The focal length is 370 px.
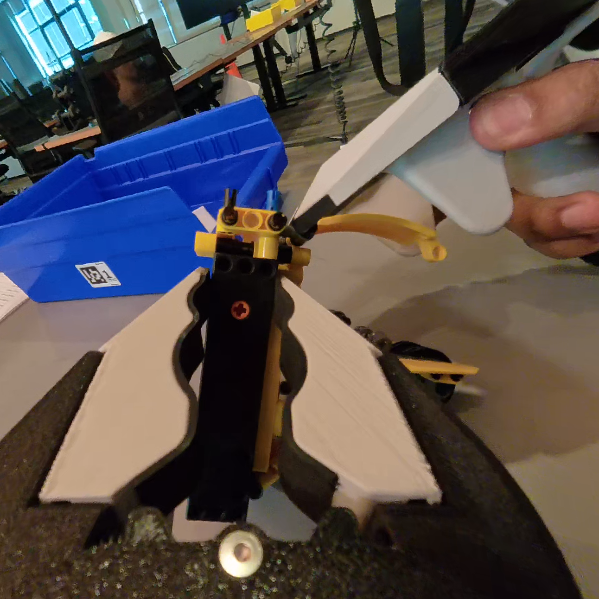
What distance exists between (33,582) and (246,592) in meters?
0.028

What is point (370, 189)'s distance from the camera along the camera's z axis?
0.198 m

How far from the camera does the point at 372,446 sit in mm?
73

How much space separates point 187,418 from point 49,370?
0.302 m

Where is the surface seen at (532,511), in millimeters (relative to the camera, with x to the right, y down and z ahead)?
(38, 35, 67)

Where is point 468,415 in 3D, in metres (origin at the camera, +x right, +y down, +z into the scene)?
(0.077, 0.055, 0.189)

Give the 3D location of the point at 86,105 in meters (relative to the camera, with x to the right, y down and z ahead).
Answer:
(-1.239, -1.118, 2.029)

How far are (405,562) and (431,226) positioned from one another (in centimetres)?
17.8

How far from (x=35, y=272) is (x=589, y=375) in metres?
0.443

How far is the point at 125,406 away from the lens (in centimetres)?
7.4

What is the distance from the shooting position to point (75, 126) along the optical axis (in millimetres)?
2039

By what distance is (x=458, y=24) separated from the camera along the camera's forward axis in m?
2.039

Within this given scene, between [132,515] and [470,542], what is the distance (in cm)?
5.2

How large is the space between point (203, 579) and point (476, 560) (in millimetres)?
40

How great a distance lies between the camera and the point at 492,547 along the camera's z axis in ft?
0.198

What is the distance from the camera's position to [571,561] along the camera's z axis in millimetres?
140

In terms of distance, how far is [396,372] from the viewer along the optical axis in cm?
9.3

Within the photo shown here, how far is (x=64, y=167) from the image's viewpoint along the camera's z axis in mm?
460
